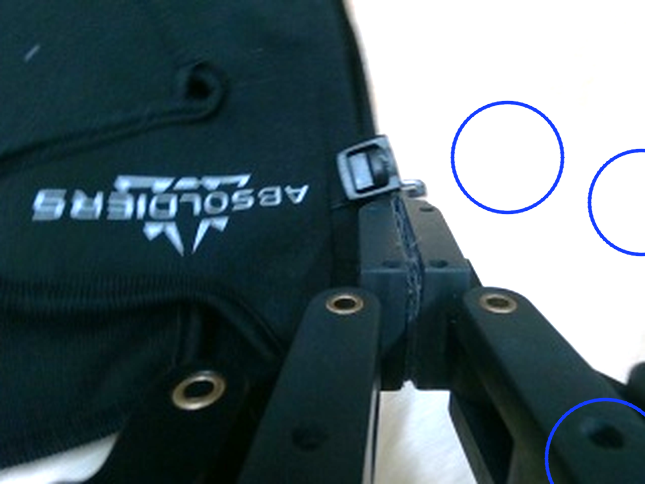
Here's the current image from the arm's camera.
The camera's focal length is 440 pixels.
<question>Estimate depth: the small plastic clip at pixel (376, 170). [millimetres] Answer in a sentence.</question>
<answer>It's about 105 millimetres away.</answer>
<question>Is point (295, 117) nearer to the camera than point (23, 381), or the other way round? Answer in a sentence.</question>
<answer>I'd say point (23, 381).</answer>
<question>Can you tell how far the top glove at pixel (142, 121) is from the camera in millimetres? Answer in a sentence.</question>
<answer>Its depth is about 111 millimetres.</answer>
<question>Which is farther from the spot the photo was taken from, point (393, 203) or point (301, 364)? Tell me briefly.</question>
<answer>Probably point (393, 203).</answer>
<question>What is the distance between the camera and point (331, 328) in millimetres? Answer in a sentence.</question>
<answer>The depth is 70 millimetres.</answer>
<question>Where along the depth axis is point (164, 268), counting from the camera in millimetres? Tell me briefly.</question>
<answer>Close to 101 millimetres.</answer>
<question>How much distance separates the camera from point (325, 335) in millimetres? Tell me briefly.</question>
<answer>Around 68 millimetres.</answer>
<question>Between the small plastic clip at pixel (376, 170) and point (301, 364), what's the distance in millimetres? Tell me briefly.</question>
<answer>Just about 57 millimetres.</answer>
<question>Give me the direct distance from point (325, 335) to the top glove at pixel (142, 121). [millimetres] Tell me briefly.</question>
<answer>roughly 75 millimetres</answer>
